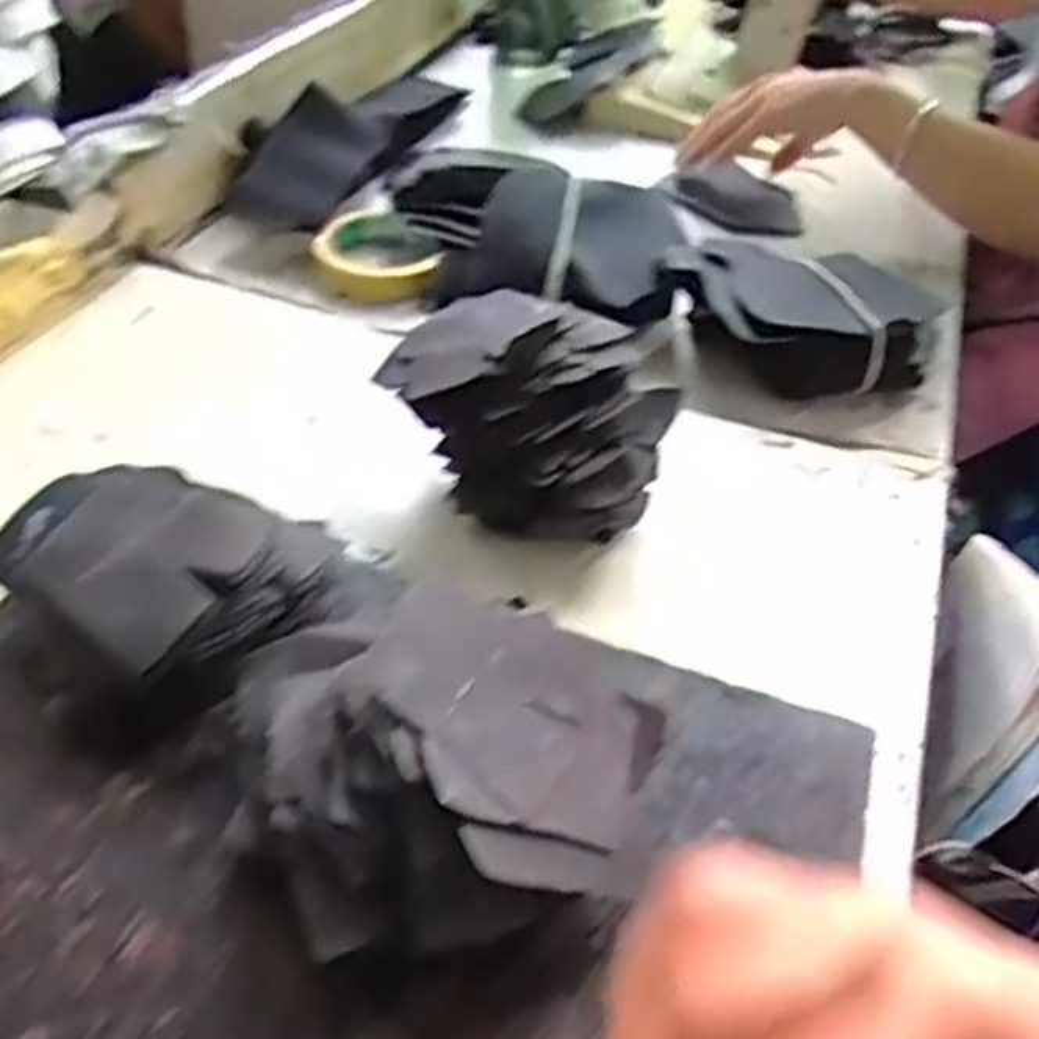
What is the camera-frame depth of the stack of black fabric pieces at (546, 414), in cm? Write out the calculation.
Edge pixels: (380, 386), (677, 388)
Physical span across the line of sight ≈ 15.1 cm
Span in pixels = √((677 - 380)² + (388 - 386)²) = 297 px
Focal length ≈ 1020 px
Depth = focal length × physical span / span in pixels = 1020 × 15.1 / 297 = 51.9 cm
